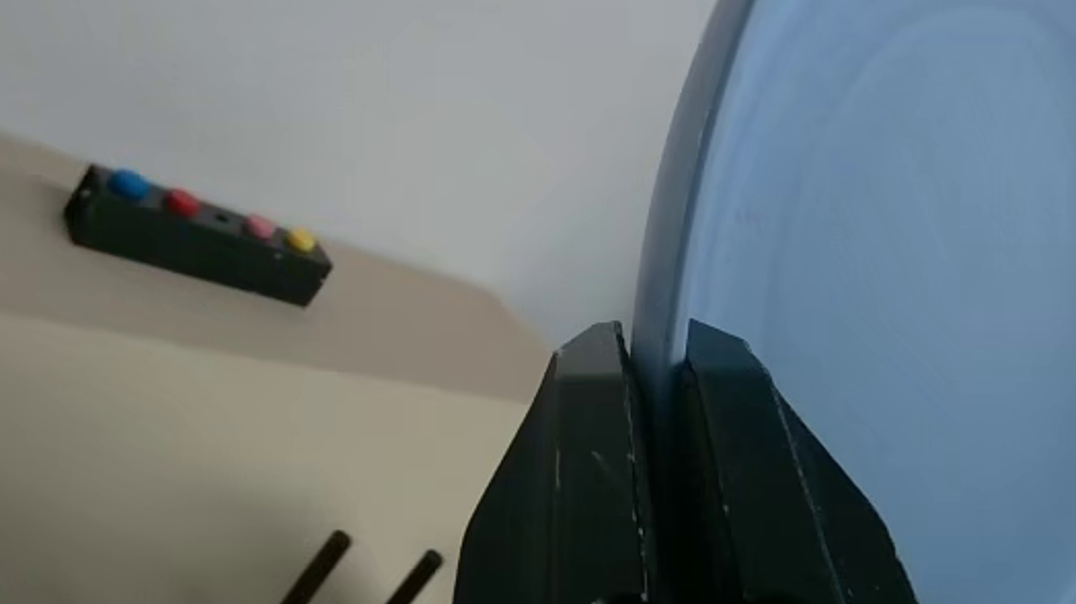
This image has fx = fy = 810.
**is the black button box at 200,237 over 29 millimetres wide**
yes

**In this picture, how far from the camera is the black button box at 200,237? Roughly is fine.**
52 centimetres

